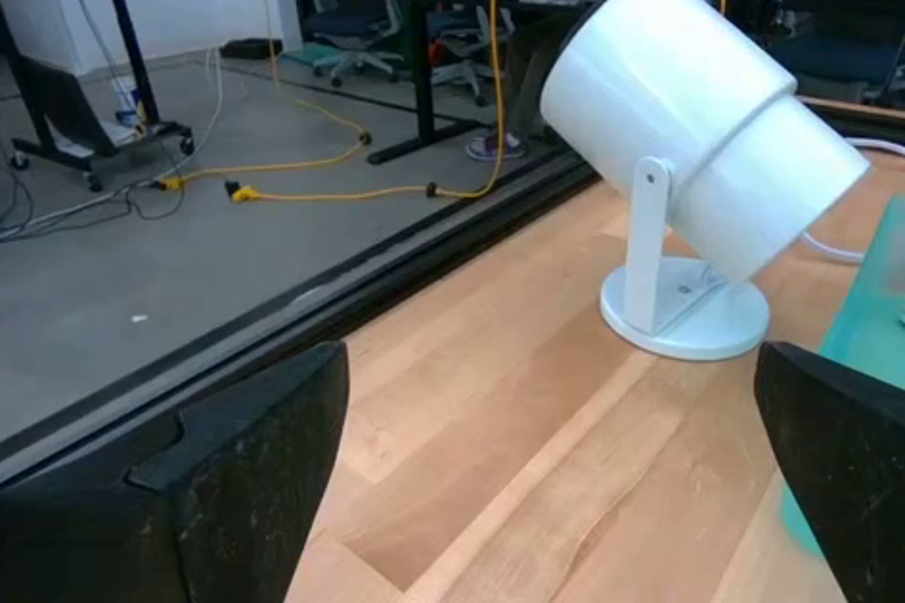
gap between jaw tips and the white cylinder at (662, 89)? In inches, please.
9.0 in
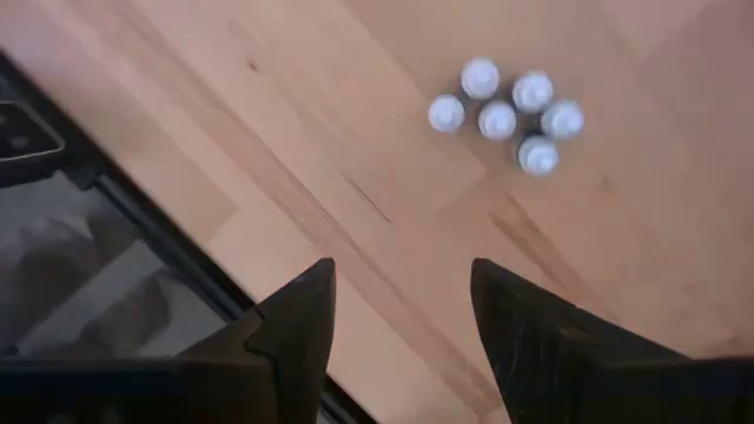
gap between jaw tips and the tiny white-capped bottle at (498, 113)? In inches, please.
4.1 in
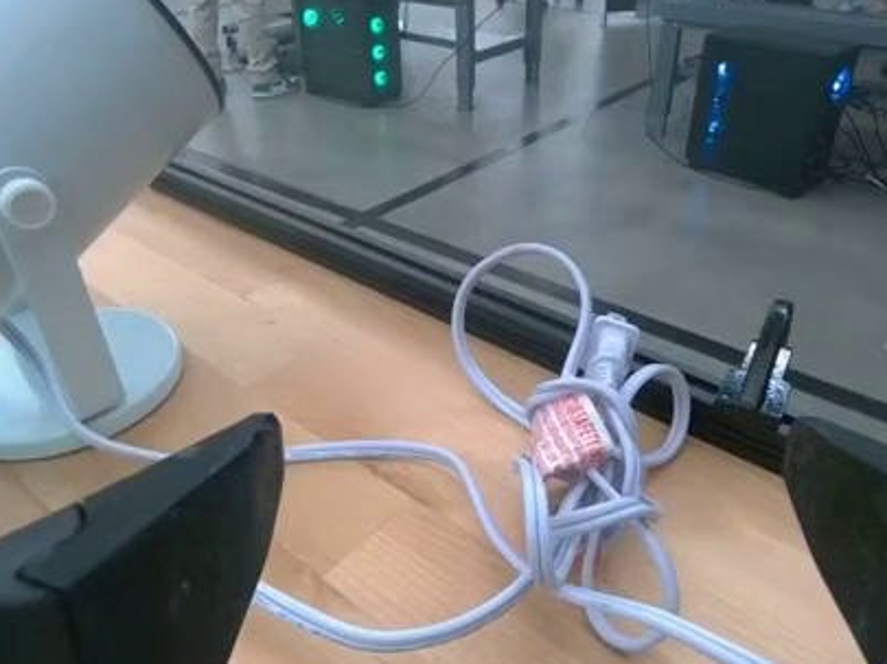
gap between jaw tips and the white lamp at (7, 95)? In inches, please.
9.2 in
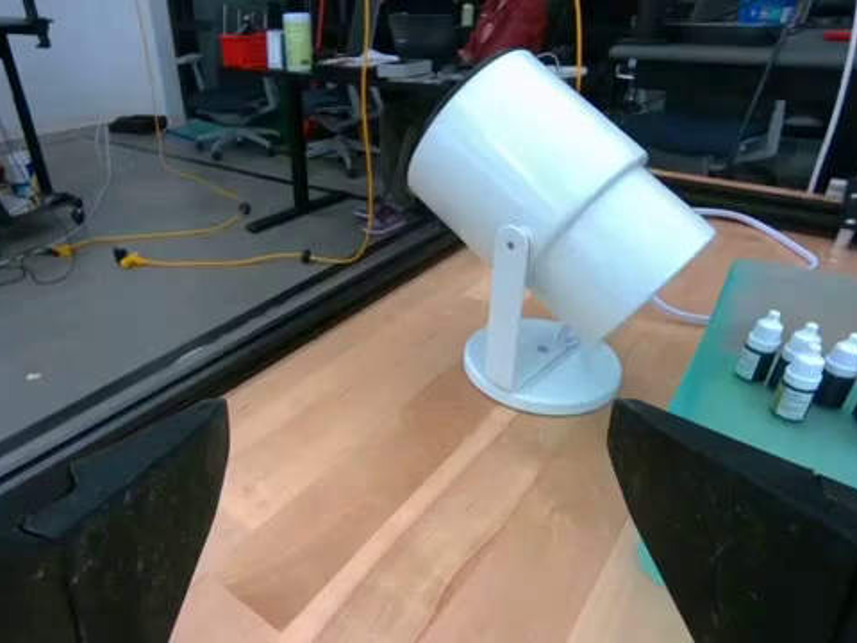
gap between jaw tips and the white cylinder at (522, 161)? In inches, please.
9.1 in
